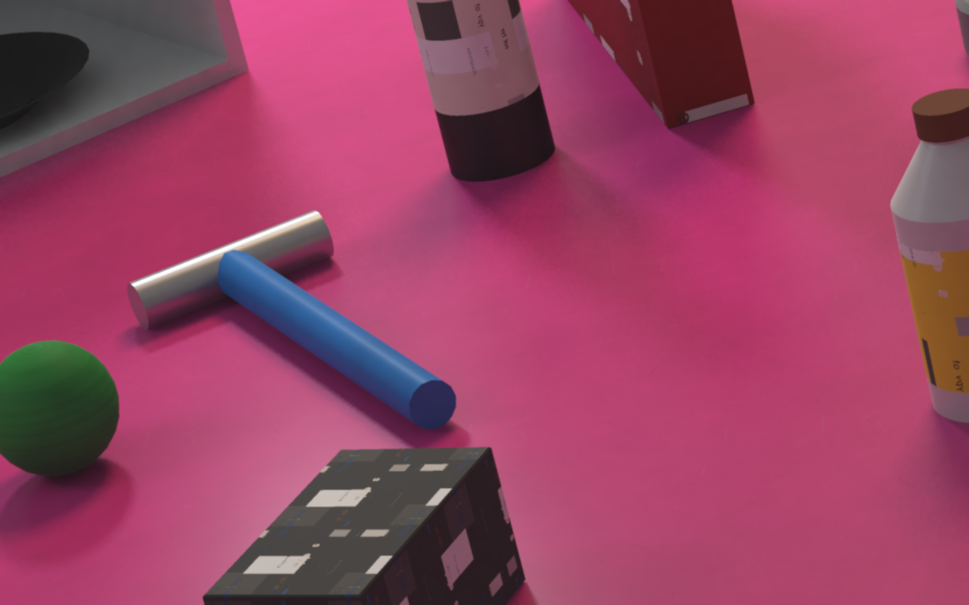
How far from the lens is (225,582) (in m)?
1.668

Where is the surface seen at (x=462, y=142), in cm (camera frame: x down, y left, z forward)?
(-8.8, 1.2, 222.0)

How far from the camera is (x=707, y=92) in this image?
2.229m

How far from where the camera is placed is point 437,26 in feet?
7.195

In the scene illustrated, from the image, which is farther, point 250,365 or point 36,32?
point 36,32

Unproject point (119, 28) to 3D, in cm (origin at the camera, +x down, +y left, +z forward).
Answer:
(-17.8, 23.6, 261.0)

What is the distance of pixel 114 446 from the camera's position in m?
2.003

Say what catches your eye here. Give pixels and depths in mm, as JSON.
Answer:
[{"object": "box", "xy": [385, 535], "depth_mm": 1674}, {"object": "ball", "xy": [55, 408], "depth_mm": 1945}]

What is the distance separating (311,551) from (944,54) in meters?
0.694

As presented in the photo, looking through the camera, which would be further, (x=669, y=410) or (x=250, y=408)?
(x=250, y=408)

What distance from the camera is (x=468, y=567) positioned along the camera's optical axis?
1.711 m

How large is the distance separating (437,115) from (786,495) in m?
0.520

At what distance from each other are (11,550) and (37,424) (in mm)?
66

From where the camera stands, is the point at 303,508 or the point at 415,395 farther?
the point at 415,395

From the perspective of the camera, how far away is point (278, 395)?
6.606 ft

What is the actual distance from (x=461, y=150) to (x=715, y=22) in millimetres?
156

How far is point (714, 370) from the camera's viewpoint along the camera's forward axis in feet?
6.288

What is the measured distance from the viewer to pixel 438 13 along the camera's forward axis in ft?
7.181
